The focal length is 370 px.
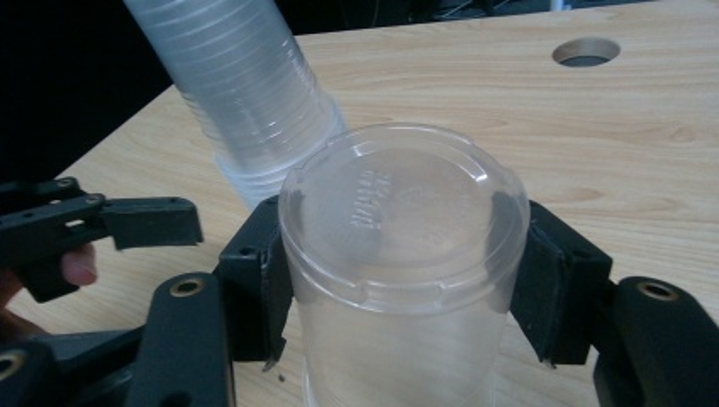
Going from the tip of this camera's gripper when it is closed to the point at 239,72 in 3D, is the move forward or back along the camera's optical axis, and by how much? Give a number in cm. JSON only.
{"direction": "forward", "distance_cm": 3.2}

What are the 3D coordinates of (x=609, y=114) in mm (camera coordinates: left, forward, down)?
(-176, 257, -62)

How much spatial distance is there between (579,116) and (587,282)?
23.9 centimetres

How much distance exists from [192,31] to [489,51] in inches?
12.13

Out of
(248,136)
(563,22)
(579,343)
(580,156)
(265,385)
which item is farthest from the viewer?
(563,22)

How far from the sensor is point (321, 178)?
0.295ft

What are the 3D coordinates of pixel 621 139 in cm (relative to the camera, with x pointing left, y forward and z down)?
(-17.1, 23.8, -4.1)

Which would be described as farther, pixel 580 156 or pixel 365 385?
pixel 580 156

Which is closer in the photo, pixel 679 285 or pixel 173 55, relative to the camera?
pixel 173 55

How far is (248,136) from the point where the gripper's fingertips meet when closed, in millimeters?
83

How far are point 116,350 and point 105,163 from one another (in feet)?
1.540

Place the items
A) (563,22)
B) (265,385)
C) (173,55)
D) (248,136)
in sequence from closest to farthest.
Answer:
1. (173,55)
2. (248,136)
3. (265,385)
4. (563,22)

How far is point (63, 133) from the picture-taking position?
2.862 ft

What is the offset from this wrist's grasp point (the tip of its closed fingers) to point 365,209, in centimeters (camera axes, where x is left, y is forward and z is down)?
(0.7, -3.0, -0.5)

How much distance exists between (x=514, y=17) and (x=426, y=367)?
0.423 meters

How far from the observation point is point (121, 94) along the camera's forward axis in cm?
97.0

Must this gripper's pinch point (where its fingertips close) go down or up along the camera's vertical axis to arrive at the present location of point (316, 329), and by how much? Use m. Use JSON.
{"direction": "down", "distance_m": 0.022}

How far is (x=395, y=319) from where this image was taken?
0.224 ft

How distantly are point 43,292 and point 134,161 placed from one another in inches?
11.70

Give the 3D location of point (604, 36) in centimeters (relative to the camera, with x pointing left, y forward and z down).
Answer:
(-21.6, 32.1, -14.6)

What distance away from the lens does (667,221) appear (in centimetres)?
19.3

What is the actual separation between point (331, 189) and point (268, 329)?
34mm

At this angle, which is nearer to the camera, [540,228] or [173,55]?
[540,228]

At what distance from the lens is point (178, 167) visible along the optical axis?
1.265 ft

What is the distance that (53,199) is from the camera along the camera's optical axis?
0.575ft

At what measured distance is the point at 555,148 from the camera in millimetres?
251

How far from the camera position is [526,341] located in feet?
0.570
